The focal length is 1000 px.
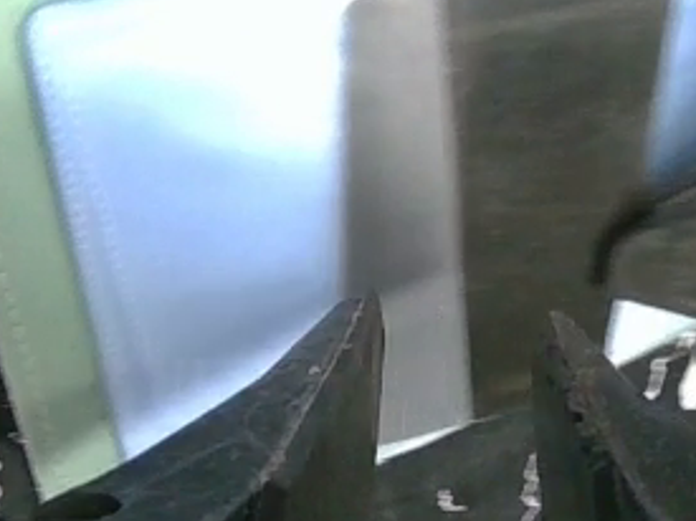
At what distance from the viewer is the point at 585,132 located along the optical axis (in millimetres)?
156

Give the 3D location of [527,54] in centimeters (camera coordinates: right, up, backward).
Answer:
(2.7, 3.1, -14.4)

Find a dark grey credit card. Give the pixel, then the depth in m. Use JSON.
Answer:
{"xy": [522, 163], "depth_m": 0.155}

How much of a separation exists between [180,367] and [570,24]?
79 mm

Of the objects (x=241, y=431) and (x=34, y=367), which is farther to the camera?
(x=34, y=367)

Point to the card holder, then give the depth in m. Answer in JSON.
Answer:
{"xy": [155, 173], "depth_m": 0.140}

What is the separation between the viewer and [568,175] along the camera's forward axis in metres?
0.159

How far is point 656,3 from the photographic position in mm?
147

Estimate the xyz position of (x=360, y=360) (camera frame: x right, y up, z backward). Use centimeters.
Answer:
(0.2, -1.2, -12.5)

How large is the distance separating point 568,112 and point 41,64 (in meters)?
0.077

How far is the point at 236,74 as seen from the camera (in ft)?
0.450

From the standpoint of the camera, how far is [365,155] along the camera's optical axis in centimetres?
14.9

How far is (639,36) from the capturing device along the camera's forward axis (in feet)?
0.489

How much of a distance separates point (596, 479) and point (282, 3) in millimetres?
80

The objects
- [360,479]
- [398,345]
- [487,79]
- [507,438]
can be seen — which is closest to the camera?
[360,479]

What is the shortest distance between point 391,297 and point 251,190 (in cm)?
3.2

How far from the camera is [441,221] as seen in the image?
0.158 metres

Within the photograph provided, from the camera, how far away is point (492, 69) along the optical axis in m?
0.144

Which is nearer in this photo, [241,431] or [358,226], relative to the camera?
[241,431]
